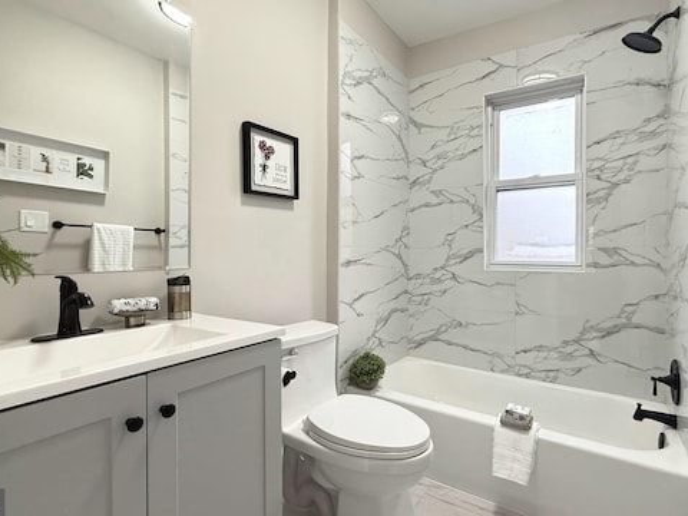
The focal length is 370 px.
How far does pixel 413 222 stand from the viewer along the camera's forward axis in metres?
2.83

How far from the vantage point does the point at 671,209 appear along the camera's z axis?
1794 mm

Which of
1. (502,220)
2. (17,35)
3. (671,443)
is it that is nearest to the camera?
(17,35)

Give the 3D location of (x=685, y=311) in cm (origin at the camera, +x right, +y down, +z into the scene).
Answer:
(152, 24, 150)

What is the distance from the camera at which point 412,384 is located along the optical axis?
2626mm

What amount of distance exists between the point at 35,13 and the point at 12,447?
1.21 meters

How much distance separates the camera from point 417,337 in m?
2.82

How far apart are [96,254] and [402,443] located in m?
1.25

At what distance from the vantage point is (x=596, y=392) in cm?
208

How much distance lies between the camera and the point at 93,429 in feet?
2.72

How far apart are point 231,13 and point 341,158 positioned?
33.2 inches

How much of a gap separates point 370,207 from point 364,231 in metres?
0.18

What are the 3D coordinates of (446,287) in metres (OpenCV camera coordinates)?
(0.77, 0.22, 2.68)

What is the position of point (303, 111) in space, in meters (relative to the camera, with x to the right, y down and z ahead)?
(-0.21, -0.80, 2.03)

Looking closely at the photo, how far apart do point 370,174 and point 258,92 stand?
891 mm

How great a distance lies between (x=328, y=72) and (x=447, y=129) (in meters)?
0.98

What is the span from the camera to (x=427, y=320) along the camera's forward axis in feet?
9.10

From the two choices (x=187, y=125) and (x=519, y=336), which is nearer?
(x=187, y=125)

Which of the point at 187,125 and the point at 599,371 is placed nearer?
the point at 187,125

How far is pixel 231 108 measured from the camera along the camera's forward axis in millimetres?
1694

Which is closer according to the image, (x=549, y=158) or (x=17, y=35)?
(x=17, y=35)

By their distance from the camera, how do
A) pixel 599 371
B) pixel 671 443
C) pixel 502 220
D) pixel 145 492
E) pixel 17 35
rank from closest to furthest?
pixel 145 492 < pixel 17 35 < pixel 671 443 < pixel 599 371 < pixel 502 220

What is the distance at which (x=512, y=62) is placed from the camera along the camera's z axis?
2.37m
